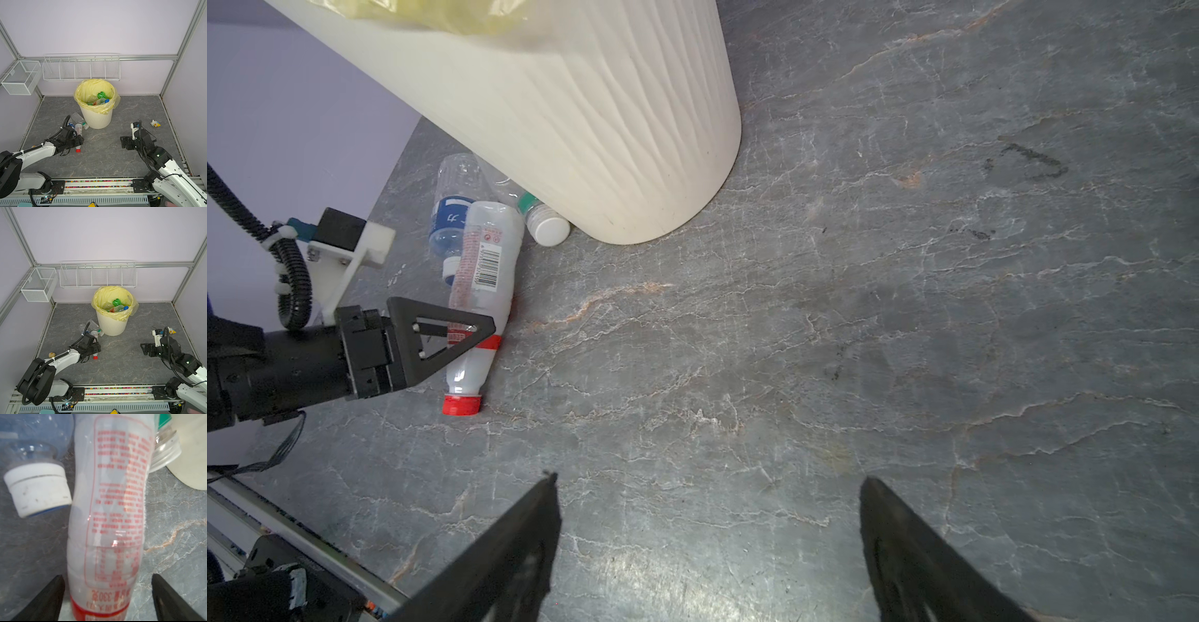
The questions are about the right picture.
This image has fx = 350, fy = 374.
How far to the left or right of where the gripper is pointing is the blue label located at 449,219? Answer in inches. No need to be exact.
11 in to the left
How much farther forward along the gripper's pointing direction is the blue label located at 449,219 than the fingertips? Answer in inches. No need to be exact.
13 in
